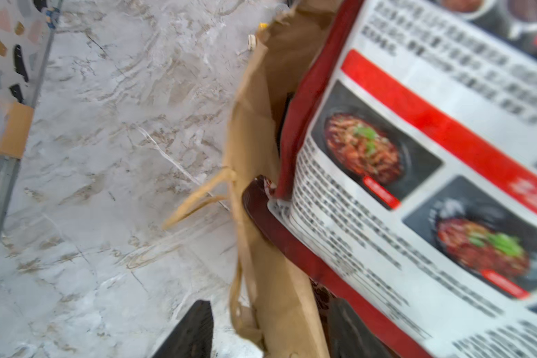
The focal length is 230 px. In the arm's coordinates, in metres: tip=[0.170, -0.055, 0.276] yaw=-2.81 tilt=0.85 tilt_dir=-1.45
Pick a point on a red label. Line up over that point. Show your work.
Red label: pixel (380, 191)
Where the gripper would land: (231, 283)
Offset right in the image ≈ 0.032 m
Offset up in the image ≈ 0.039 m
Image right, in the arm's axes = (cos(yaw), sin(yaw)) = (cos(-2.81), sin(-2.81)) = (-0.946, -0.326)
Image up, in the arm's axes = (-sin(yaw), cos(yaw)) = (0.326, -0.946)
Move = offset right × image right + offset up × image up = 0.032 × (-0.946, -0.326) + 0.039 × (0.326, -0.946) = (-0.018, -0.047) m
Target = tip + move = (0.170, -0.055) + (-0.018, -0.047) = (0.152, -0.102) m
Length of the move = √((-0.018)² + (-0.047)²) = 0.050 m
Lined up already (within 0.02 m)? 0.050 ≥ 0.02, so no
